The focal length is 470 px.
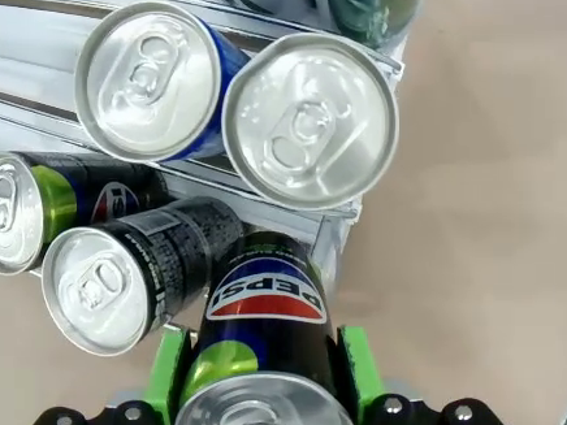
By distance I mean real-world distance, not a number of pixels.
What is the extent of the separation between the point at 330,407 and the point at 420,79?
0.687ft

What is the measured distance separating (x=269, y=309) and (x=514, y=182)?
7.81 inches

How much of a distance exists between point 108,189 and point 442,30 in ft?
0.685

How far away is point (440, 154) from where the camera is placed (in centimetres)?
26.7

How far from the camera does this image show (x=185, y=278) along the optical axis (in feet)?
0.610

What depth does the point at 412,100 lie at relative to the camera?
0.867ft

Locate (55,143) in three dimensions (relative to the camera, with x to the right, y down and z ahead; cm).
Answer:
(-15.7, -4.7, 29.4)

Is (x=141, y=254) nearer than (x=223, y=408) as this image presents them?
No

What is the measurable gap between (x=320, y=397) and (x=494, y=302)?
20.9cm

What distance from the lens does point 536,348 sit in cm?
27.7

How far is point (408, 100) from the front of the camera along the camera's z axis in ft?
0.868

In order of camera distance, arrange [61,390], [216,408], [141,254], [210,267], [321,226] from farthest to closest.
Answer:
[61,390] > [321,226] > [210,267] > [141,254] > [216,408]

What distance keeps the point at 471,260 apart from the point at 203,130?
0.203 metres

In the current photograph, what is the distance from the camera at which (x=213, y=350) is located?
0.124 meters

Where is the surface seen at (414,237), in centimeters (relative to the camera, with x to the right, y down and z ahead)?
(8.0, 1.5, 27.7)

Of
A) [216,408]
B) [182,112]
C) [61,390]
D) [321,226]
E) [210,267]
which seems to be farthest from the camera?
[61,390]

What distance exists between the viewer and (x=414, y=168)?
0.270 m

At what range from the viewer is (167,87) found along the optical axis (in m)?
0.139

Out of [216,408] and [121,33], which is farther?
[121,33]

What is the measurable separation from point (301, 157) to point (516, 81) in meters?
0.192

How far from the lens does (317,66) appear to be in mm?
131

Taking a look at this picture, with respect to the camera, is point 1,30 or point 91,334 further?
point 1,30

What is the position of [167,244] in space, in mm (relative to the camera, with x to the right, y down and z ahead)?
(-46, 13, 181)
